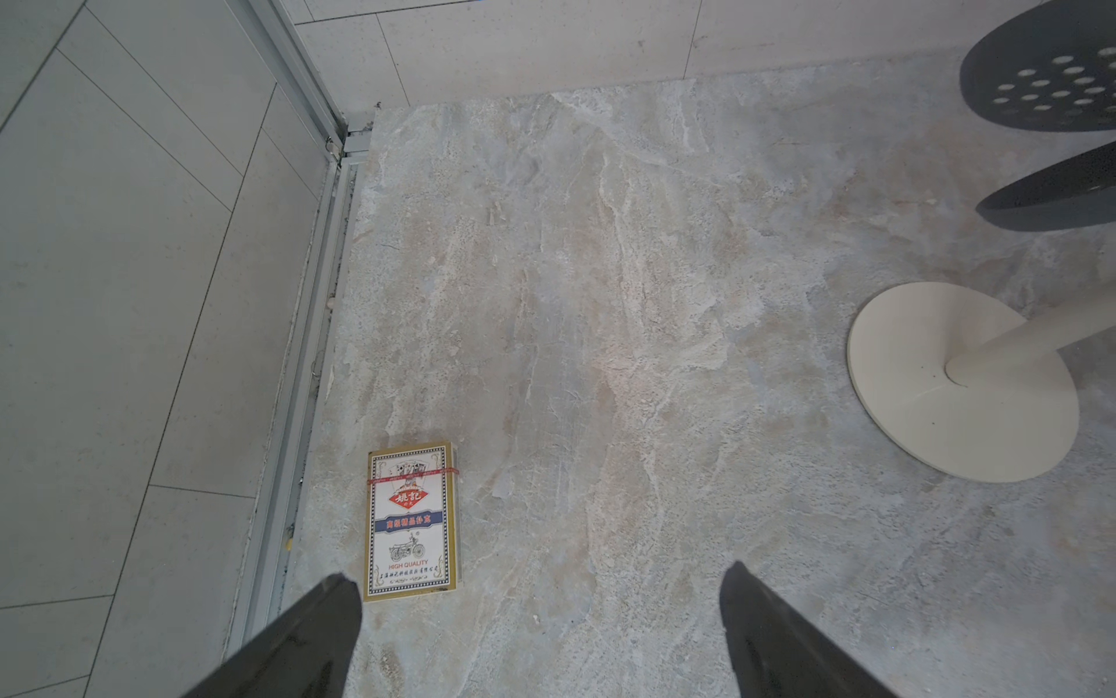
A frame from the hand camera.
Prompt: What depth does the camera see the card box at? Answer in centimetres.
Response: 25.2

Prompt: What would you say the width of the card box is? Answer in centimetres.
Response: 5.9

